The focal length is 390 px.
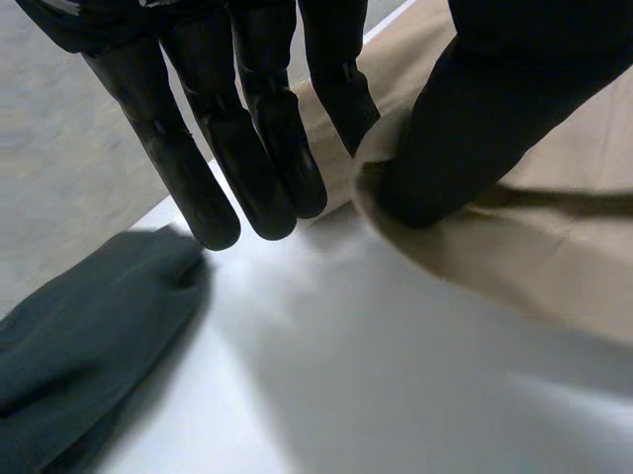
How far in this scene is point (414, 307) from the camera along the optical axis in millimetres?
145

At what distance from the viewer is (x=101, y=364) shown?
0.158 metres

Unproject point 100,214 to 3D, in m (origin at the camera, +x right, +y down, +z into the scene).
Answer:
(-0.312, -0.037, 0.554)

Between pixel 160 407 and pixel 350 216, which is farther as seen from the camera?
pixel 350 216

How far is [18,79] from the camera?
480 millimetres

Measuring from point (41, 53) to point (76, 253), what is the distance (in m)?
0.262

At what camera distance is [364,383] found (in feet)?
0.425

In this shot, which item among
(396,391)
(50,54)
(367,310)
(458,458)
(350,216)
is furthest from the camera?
(50,54)

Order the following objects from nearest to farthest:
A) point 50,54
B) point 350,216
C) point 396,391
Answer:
point 396,391, point 350,216, point 50,54

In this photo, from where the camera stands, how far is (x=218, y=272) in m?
0.253

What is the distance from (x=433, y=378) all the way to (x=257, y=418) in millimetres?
66

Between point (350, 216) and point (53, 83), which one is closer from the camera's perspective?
point (350, 216)

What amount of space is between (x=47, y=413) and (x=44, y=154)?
478mm

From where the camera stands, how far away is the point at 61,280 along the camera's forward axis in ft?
0.741

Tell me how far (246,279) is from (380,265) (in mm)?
87

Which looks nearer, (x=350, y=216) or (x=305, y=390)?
(x=305, y=390)

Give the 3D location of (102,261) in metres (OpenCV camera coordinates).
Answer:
(-0.128, 0.012, 0.231)

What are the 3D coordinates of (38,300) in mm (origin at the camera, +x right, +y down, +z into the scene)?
(-155, 34, 214)

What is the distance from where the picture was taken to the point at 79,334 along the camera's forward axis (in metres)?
0.165

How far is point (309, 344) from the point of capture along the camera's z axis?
6.22 inches

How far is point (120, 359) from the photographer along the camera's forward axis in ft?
0.537

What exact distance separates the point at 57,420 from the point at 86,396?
0.038 feet

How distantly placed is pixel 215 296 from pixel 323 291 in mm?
82
